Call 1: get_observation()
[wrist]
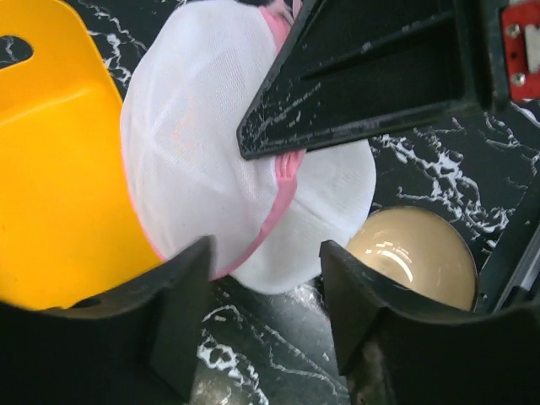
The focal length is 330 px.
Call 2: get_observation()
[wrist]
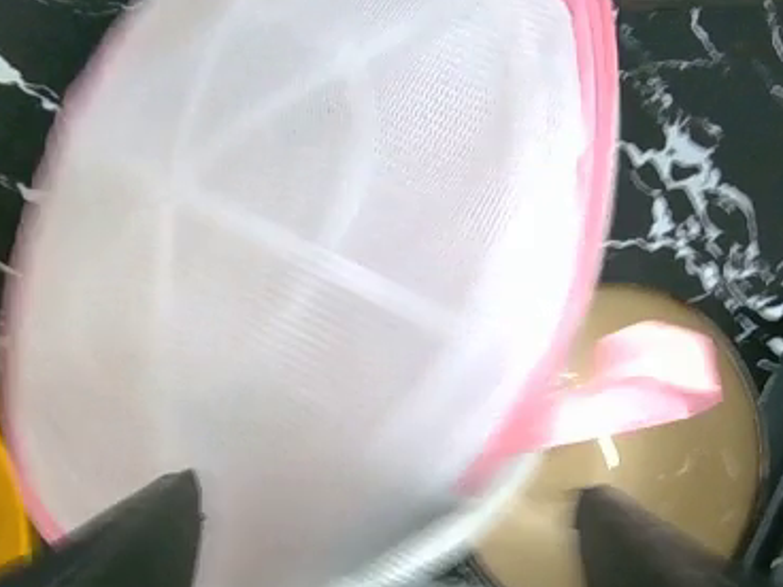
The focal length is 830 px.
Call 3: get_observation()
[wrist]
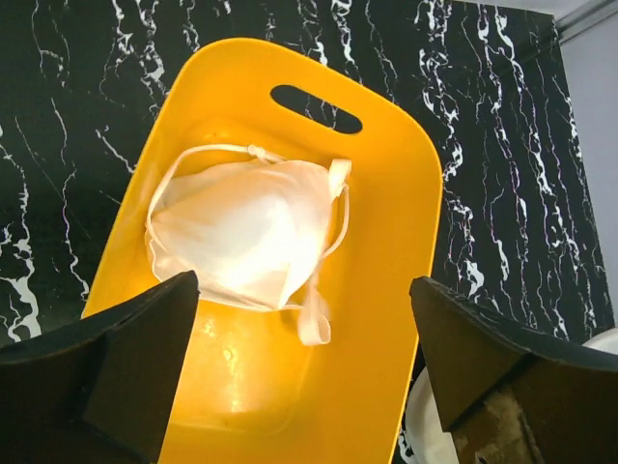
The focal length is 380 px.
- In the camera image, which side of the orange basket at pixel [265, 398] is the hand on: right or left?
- right
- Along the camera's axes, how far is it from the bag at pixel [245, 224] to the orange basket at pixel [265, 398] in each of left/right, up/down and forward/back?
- right: 7 millimeters, down: 156 millimeters, forward: 62 millimeters
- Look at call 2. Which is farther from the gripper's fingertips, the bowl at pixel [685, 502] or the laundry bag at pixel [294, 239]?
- the bowl
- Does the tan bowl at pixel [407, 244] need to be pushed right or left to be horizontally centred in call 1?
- left
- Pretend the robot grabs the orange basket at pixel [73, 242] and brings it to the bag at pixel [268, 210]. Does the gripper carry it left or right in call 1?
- right
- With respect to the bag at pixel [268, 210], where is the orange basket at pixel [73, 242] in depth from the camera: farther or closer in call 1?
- farther
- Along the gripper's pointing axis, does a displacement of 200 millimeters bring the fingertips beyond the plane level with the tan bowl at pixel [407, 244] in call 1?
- yep
